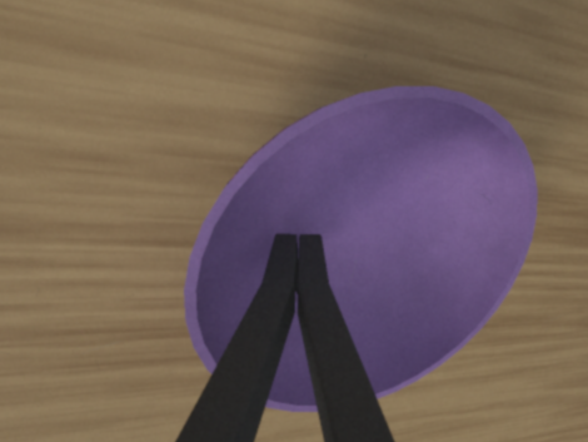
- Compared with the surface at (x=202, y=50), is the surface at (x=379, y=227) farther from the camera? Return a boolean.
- True
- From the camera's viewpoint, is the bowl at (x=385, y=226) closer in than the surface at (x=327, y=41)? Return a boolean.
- False
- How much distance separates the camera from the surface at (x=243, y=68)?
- 4.8 in.
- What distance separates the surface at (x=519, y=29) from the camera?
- 5.6 in.
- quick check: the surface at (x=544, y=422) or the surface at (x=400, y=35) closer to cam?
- The surface at (x=400, y=35).
